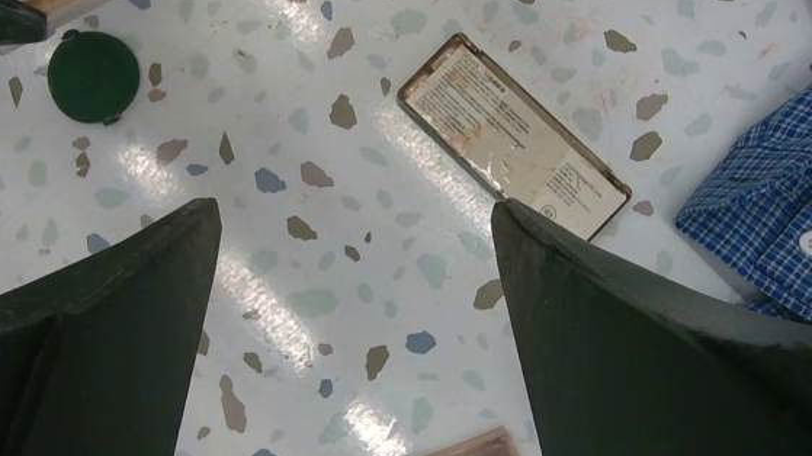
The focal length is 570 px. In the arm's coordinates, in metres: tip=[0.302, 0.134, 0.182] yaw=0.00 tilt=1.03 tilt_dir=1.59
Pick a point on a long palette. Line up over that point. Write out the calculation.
Long palette: pixel (514, 137)
Going straight down, the gripper lands at: (367, 223)
Gap right in the picture ≈ 0.079 m
Gap up in the picture ≈ 0.046 m
Picture right, in the arm's axes = (cos(yaw), sin(yaw)) = (cos(0.00), sin(0.00)) = (1.000, 0.000)
Picture up, in the arm's axes = (-sin(yaw), cos(yaw)) = (0.000, 1.000)
Move = gap right * picture right + gap up * picture up = 0.079 * (1.000, 0.000) + 0.046 * (0.000, 1.000) = (0.079, 0.046) m
Goal = tip + move = (0.302, 0.134) + (0.079, 0.046) = (0.381, 0.180) m
Length of the move = sqrt(0.079^2 + 0.046^2) = 0.091 m
Lined up to begin with (within 0.02 m)? 0.091 >= 0.02, so no
